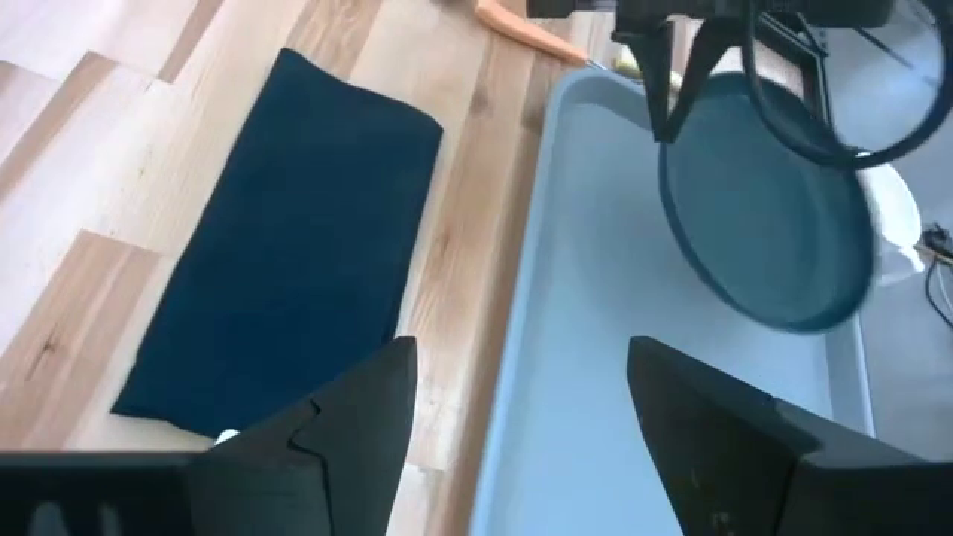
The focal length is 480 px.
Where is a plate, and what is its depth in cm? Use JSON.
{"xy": [767, 210], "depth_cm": 34.7}
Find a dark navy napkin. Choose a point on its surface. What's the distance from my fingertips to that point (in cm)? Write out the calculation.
Where the fingertips would meet: pixel (525, 353), depth ~ 10.9 cm
Dark navy napkin: pixel (285, 240), depth ~ 28.0 cm
Forward = object depth - fingertip depth = 28.0 - 10.9 = 17.1 cm
Right of the fingertips ~ -12.3 cm
Down from the fingertips ~ -3.6 cm
Straight-line distance = sqrt(forward**2 + right**2 + down**2) = sqrt(17.1**2 + (-12.3)**2 + (-3.6)**2) = 21.4 cm
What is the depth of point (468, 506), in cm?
28.1
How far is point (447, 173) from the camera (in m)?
0.344
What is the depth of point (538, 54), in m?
0.420
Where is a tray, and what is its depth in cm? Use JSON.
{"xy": [596, 374], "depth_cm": 34.2}
